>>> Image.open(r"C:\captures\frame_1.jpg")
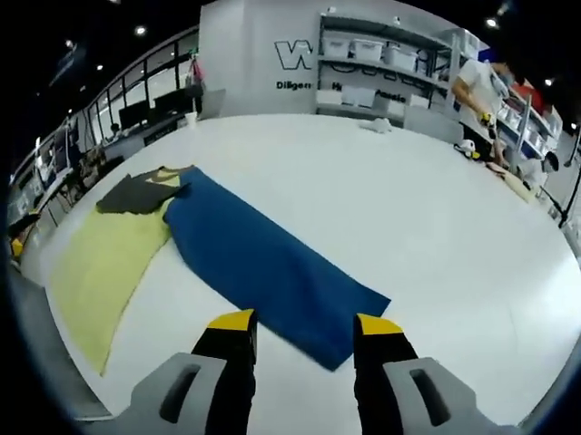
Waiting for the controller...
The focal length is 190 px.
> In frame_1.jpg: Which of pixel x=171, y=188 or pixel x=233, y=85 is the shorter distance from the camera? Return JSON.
{"value": "pixel x=171, y=188"}
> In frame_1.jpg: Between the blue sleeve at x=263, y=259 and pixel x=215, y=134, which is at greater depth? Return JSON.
{"value": "pixel x=215, y=134"}
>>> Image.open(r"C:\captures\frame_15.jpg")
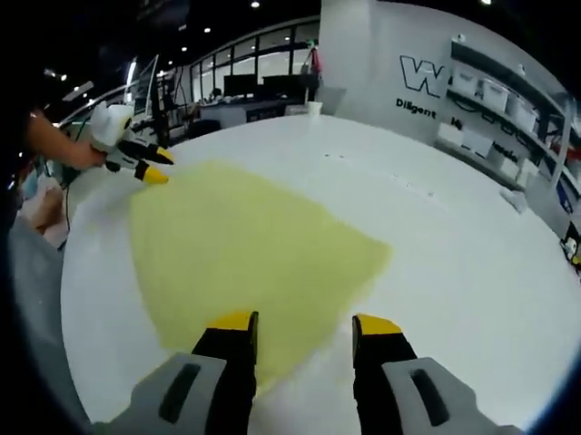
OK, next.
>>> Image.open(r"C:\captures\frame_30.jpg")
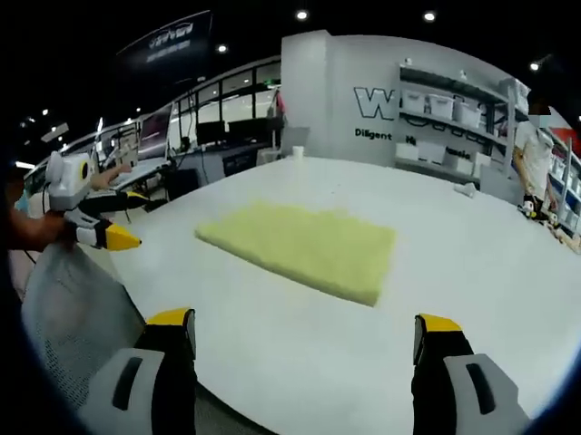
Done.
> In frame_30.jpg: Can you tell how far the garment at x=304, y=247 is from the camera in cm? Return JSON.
{"value_cm": 33}
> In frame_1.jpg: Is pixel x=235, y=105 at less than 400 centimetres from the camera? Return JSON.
{"value": true}
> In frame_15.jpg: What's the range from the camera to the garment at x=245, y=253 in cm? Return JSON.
{"value_cm": 18}
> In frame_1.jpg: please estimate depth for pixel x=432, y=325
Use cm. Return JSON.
{"value_cm": 14}
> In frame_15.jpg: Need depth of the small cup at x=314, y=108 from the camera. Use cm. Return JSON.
{"value_cm": 78}
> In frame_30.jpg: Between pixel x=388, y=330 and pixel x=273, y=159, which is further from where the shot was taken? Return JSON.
{"value": "pixel x=273, y=159"}
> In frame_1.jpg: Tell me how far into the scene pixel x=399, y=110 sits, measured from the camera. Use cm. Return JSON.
{"value_cm": 163}
